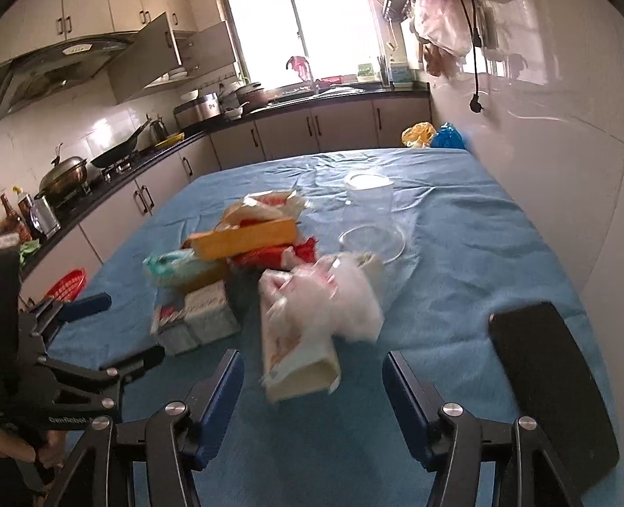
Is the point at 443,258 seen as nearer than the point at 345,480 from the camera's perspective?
No

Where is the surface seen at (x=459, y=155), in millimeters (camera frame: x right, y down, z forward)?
(314, -220, 500)

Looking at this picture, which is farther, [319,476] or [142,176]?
[142,176]

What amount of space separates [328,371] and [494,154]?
0.744 meters

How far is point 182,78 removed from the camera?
5.698 feet

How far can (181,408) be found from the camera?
0.064 metres

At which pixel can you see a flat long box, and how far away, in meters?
(299, 358), 0.161 meters

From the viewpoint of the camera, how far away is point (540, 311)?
165 mm

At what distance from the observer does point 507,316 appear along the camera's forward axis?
0.172m

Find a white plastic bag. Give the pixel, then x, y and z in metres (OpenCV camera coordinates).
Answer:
[326,296], at (0.008, 0.024, 0.152)

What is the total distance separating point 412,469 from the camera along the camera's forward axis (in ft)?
0.367

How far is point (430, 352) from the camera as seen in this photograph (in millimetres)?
175

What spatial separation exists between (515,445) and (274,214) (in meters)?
0.273

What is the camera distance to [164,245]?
410 mm

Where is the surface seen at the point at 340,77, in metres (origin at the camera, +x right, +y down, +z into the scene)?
(0.218, -1.371, 1.781)

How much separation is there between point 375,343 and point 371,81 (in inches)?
82.99

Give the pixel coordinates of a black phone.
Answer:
(547, 376)

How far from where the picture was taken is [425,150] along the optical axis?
0.547 meters

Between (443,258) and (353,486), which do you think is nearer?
(353,486)

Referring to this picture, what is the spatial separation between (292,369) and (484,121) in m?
0.836
